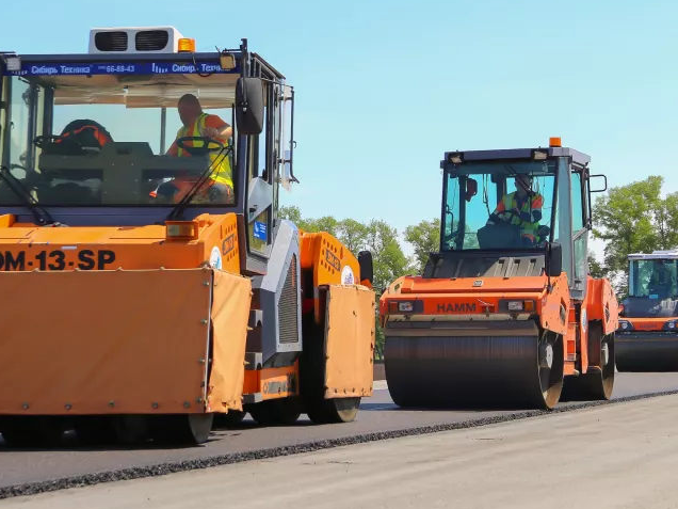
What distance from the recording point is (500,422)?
13.3 metres

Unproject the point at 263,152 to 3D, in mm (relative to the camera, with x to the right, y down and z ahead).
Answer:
(-664, -904, 11131)

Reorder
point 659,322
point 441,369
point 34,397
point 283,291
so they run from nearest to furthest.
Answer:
point 34,397 < point 283,291 < point 441,369 < point 659,322

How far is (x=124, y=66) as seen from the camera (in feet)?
35.6

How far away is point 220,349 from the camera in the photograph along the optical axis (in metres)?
9.48

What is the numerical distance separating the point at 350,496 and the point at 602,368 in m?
11.3

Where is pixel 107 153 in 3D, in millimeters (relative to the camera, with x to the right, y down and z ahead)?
(-1954, -854, 10639)

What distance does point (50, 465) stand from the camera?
27.6 ft

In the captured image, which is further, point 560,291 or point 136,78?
point 560,291

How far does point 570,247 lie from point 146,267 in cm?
850

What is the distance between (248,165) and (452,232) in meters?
6.83

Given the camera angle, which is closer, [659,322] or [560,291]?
[560,291]

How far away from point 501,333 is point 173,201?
5.76 metres

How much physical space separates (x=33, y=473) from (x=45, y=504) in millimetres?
1300

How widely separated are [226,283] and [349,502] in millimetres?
3116

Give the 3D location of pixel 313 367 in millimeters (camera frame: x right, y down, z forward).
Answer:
(-245, 1108, 12387)

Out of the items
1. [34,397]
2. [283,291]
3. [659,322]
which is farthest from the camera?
[659,322]

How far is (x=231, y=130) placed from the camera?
420 inches

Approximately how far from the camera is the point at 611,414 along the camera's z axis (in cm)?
1463

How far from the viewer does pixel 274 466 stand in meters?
8.64

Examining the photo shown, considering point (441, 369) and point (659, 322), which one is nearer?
point (441, 369)

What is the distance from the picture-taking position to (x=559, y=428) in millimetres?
12358

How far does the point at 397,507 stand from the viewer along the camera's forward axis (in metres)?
6.68
